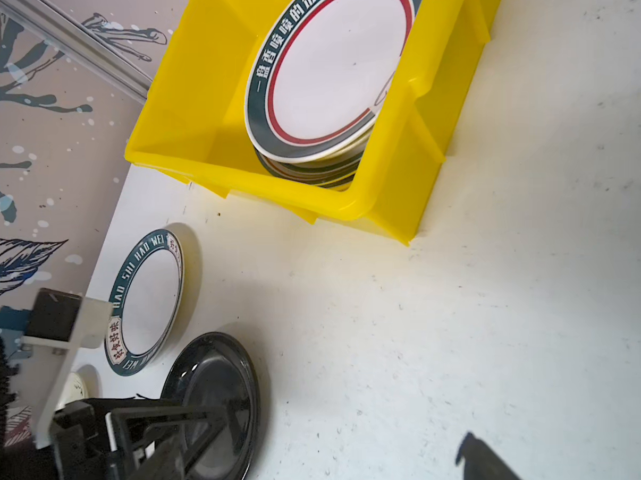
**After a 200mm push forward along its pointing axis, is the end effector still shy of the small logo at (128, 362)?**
Yes.

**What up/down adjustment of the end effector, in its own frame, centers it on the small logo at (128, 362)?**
Down by 238mm.

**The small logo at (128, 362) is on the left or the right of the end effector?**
Left.

